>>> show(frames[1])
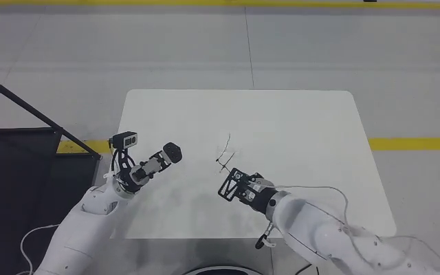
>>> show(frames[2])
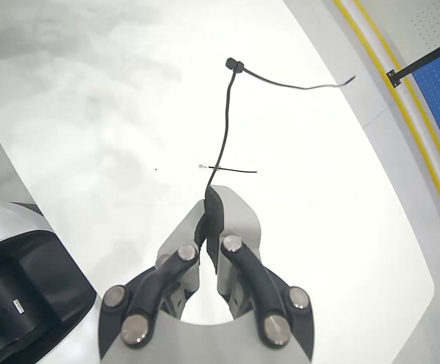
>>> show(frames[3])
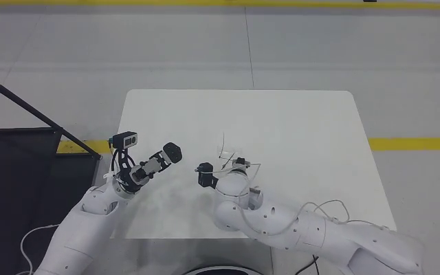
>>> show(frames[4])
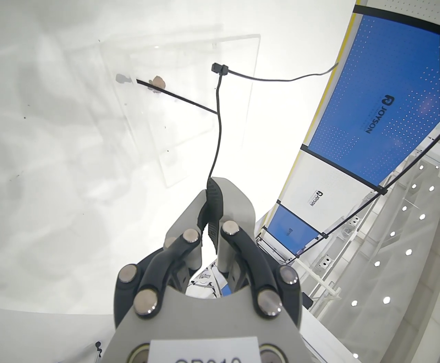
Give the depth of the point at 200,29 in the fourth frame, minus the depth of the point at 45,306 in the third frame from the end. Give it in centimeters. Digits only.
-31.9
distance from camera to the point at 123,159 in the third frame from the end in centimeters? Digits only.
27.6
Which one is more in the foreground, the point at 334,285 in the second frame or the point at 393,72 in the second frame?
point at 334,285 in the second frame
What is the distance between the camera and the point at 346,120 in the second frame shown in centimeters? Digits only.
41.8
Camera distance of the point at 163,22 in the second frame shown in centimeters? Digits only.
33.3
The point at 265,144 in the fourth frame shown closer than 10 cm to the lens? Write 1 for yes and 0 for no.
0
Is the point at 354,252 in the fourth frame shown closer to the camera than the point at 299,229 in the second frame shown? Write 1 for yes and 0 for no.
0
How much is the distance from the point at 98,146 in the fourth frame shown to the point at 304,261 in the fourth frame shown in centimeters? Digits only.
583.6
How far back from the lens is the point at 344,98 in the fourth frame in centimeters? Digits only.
155.7
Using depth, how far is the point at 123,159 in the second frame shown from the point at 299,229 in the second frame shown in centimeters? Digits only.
31.9
